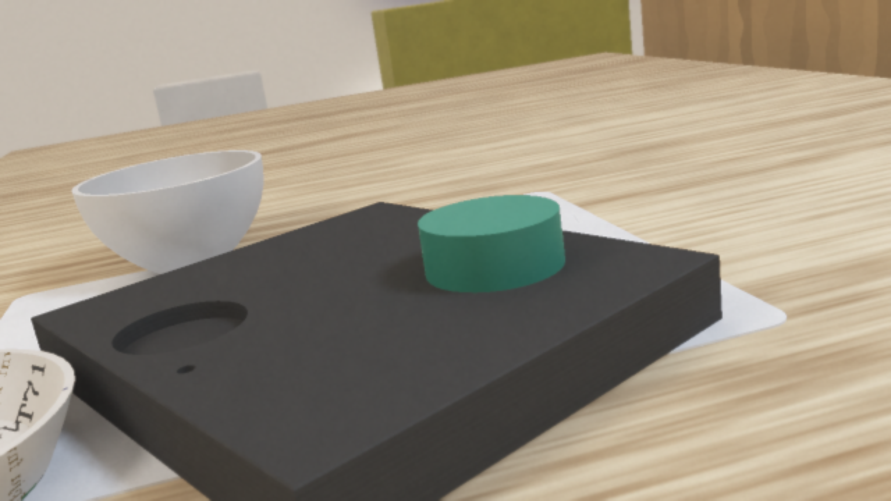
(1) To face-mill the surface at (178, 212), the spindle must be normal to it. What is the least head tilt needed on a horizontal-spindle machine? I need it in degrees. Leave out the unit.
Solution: 12
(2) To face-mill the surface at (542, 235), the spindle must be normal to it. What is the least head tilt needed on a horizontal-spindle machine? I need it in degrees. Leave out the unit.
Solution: 0
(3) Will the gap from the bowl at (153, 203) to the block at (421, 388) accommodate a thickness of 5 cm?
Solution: no
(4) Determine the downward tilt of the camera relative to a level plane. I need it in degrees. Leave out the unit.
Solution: 17
